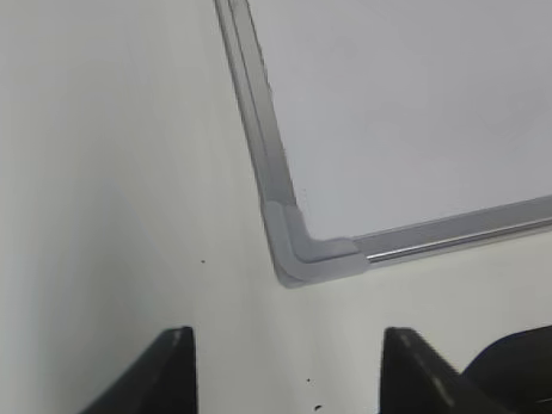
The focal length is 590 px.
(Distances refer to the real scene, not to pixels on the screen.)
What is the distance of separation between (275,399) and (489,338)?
119 millimetres

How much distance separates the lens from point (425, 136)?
0.346 metres

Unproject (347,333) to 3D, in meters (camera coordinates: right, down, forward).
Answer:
(0.038, 0.068, 0.317)

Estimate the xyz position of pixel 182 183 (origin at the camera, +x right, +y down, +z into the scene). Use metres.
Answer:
(-0.055, -0.014, 0.341)

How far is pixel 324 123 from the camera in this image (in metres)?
0.348

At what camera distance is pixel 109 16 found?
373 millimetres

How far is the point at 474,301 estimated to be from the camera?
12.68 inches

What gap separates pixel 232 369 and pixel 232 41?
196 millimetres

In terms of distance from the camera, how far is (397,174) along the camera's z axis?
0.339 metres

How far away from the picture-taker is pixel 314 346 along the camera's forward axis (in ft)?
1.031

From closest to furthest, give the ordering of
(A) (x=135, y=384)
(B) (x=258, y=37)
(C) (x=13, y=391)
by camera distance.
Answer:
1. (A) (x=135, y=384)
2. (C) (x=13, y=391)
3. (B) (x=258, y=37)

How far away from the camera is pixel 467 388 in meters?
0.093

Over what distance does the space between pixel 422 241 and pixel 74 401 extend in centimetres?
20.4

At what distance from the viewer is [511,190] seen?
1.104 feet

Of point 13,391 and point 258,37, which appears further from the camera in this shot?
point 258,37

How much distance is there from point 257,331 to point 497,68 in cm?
21.2

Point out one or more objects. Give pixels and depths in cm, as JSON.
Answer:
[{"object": "bare table", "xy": [42, 186], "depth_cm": 33.9}]

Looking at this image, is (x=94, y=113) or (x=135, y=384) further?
(x=94, y=113)
